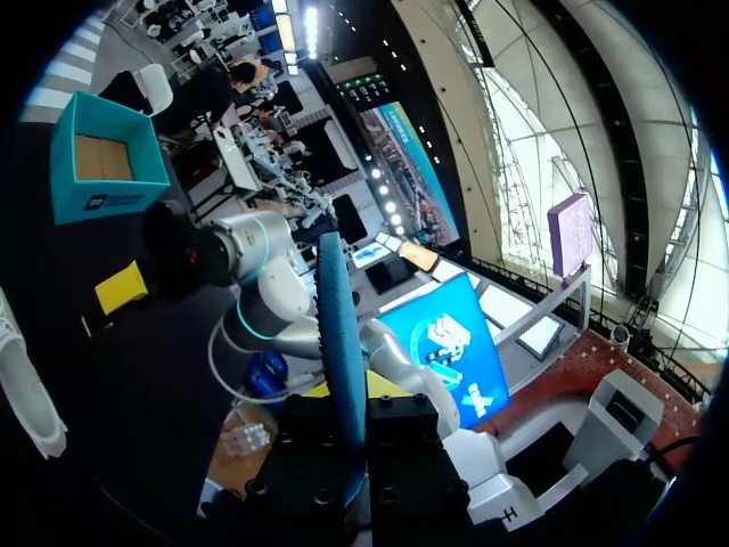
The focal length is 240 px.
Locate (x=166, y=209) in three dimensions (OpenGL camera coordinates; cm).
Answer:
(-21.1, 7.6, -18.8)

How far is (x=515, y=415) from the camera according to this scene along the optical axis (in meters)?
1.596

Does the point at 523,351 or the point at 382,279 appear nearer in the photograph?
the point at 523,351

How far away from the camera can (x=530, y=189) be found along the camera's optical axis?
444.2 cm

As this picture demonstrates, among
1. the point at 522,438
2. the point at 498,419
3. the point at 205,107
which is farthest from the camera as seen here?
the point at 498,419

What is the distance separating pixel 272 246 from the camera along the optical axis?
1.239 ft

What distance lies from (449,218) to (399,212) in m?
1.371

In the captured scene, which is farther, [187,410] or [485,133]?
[485,133]

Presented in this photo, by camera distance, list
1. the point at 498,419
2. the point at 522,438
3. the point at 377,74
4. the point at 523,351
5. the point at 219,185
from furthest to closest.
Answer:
the point at 377,74 → the point at 523,351 → the point at 219,185 → the point at 498,419 → the point at 522,438

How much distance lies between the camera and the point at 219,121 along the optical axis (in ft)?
4.515

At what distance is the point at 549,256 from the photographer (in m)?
3.942

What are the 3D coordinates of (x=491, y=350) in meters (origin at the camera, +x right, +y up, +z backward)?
(0.817, -0.449, -1.322)

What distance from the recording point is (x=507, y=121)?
414.2cm

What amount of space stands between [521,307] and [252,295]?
11.175ft

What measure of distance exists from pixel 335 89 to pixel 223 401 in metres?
7.641

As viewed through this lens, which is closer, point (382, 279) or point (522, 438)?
point (522, 438)

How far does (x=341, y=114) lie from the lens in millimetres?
5696

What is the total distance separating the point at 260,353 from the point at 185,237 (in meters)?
2.002

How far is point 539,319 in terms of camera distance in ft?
5.378

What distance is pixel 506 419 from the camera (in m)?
1.611

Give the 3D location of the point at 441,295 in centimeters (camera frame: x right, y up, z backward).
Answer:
(45.6, -9.4, -133.6)

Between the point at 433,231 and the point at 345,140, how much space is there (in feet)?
11.586

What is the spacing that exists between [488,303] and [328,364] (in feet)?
12.372
